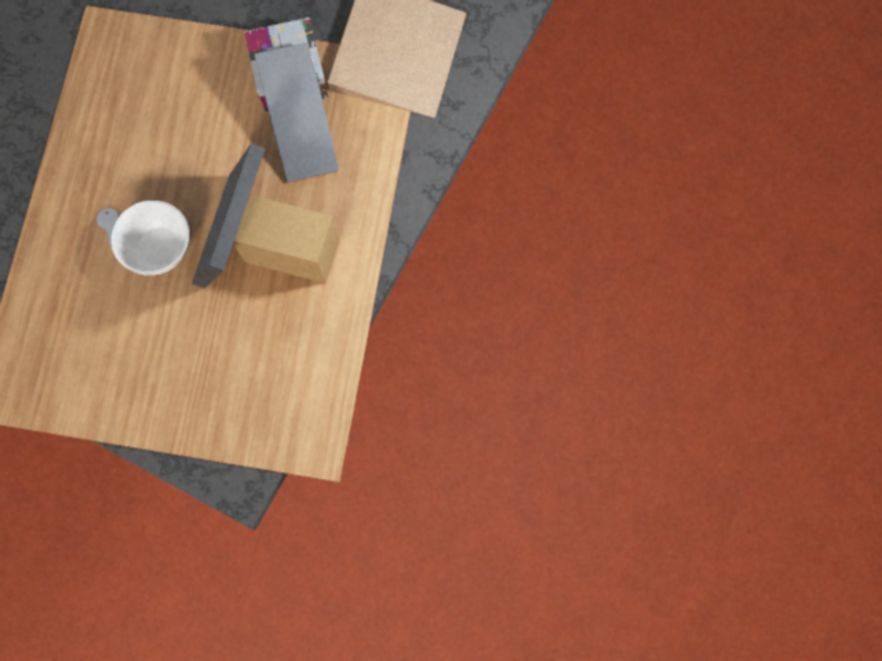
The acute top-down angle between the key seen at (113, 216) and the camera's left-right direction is 59 deg.
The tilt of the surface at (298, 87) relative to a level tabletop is 28 deg.
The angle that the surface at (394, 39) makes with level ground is 10 deg.
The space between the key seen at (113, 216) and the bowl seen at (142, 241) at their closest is 2.0 centimetres.
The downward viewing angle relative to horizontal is 76 deg.
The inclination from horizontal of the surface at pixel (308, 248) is 0 deg.
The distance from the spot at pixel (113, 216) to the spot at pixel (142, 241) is 5.1 centimetres.
